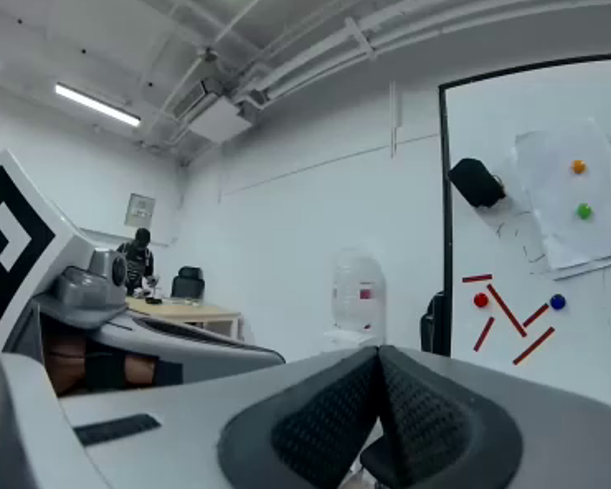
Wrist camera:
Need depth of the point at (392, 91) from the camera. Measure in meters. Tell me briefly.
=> Somewhere near 1.69 metres.
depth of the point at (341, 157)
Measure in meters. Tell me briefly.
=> Maybe 1.96 metres.
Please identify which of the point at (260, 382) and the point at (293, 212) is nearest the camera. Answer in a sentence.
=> That's the point at (260, 382).
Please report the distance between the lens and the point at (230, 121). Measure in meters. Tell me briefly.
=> Roughly 2.82 metres from the viewpoint.
